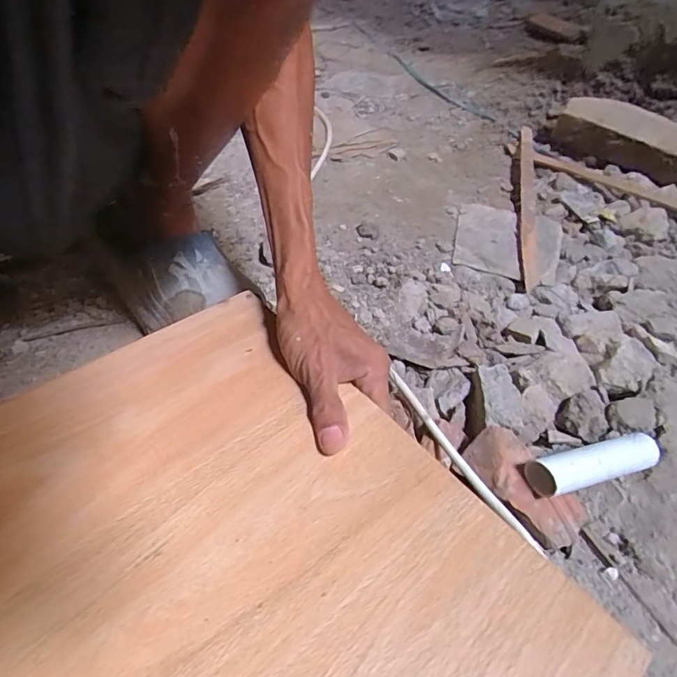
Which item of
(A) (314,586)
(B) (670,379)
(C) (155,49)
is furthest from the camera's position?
(B) (670,379)

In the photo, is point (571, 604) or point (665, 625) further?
point (665, 625)

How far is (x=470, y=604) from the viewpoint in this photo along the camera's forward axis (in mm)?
279

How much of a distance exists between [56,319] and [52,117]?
1.049 feet

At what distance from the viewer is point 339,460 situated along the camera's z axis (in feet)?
1.11

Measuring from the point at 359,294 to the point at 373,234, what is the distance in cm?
12.6

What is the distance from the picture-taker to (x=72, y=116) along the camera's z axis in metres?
0.28

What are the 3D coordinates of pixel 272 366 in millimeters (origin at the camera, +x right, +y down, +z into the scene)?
(-54, 23, 395)

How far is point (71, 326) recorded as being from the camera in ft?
1.74

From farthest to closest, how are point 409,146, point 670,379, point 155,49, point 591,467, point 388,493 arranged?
point 409,146, point 670,379, point 591,467, point 388,493, point 155,49

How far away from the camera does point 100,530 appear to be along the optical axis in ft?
0.95

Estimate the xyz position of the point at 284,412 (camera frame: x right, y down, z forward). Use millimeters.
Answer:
(-41, 57, 364)

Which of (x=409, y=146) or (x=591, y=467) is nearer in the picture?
(x=591, y=467)

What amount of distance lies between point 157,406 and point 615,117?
0.96 metres

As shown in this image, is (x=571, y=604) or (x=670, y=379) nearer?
(x=571, y=604)

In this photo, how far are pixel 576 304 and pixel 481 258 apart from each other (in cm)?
13.6

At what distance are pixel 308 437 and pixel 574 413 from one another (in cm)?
28.7

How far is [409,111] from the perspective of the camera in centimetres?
98.7

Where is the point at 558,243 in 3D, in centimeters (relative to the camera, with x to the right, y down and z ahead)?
(31.4, -13.5, 68.2)

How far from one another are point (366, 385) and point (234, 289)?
8.22 inches

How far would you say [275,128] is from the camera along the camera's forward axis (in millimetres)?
411

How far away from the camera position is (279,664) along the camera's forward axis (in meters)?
0.25

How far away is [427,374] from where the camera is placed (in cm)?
51.6
